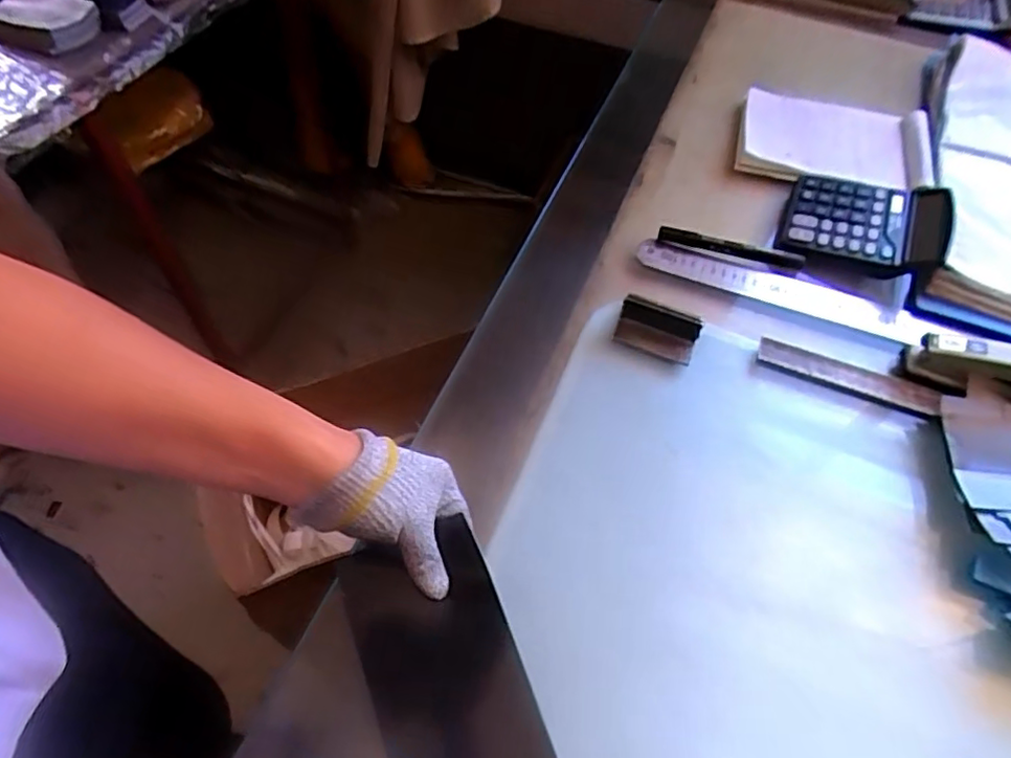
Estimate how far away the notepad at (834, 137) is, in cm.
76.7
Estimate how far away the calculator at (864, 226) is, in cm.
65.4
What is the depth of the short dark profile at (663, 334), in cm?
57.7
